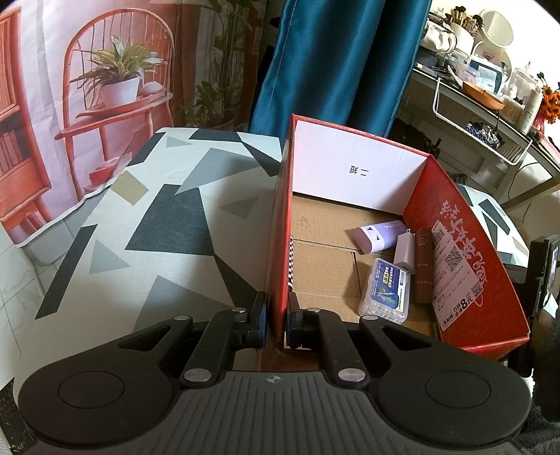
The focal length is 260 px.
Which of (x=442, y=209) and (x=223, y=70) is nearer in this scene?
(x=442, y=209)

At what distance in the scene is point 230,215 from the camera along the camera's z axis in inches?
14.21

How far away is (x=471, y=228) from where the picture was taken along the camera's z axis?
0.794 ft

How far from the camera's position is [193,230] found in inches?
12.93

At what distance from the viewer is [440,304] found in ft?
0.881

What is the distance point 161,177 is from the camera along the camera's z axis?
0.395 m

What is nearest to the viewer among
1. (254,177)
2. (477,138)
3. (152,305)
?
(152,305)

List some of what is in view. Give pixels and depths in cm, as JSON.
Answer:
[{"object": "white plug", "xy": [406, 250], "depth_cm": 31.9}, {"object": "brown stick", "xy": [422, 266], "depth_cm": 30.1}, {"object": "patterned table", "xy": [147, 217], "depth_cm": 32.8}, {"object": "lilac tube", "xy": [380, 235], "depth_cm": 34.3}, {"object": "red strawberry-print cardboard box", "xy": [455, 245], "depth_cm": 26.6}, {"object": "blue label", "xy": [385, 292], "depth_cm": 27.1}]

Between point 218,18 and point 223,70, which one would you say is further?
point 223,70

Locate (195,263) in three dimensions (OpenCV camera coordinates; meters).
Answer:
(-0.094, 0.031, 0.293)

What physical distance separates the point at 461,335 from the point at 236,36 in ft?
4.149

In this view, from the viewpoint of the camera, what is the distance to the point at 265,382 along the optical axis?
5.7cm

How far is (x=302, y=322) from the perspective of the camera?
10.4 centimetres

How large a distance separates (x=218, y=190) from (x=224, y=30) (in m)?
0.914

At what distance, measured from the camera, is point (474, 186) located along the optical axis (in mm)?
1087

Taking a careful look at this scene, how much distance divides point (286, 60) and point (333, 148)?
0.249 m

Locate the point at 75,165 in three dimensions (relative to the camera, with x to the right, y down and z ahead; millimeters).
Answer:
(-664, -238, 651)

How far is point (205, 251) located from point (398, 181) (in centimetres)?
30.8
